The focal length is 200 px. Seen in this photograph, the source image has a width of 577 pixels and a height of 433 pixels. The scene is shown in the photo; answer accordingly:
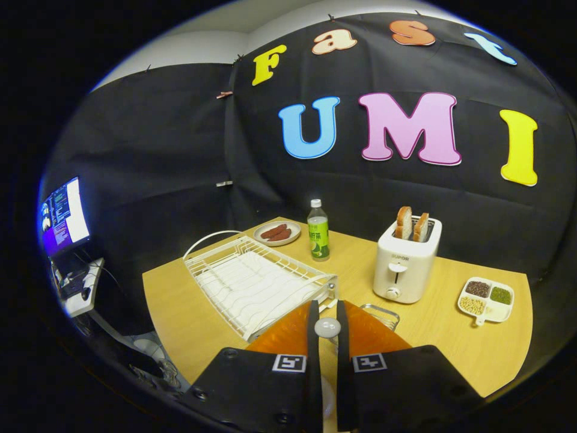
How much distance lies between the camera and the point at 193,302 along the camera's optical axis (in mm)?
463

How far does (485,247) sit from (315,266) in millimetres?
610

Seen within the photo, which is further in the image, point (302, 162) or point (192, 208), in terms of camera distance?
point (192, 208)

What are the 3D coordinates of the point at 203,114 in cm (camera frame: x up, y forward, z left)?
(70.8, 97.8, 56.6)

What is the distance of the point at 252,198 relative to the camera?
116.9 centimetres

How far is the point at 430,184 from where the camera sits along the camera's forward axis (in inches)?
20.18

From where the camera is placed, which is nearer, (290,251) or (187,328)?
(187,328)

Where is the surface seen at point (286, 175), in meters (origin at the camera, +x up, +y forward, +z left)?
(0.229, 0.946, 0.015)

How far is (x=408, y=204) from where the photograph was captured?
0.586 m

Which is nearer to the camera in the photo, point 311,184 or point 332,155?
point 332,155

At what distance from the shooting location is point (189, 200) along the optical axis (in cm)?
101.2

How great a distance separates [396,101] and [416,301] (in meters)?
0.707

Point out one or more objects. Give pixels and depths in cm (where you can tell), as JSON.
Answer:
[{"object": "white toaster", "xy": [404, 267], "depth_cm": 30.6}, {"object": "orange plate", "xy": [280, 334]}, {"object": "lit monitor", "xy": [64, 216]}, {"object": "wooden table", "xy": [180, 313], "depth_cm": 41.5}, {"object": "white wire dish rack", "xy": [253, 283]}, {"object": "small wire basket", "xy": [383, 314]}]

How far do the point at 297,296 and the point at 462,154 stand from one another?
2.236ft

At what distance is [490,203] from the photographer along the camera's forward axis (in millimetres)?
374

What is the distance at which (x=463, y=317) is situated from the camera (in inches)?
9.16

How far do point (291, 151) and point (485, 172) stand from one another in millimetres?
795

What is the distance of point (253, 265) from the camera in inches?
23.35
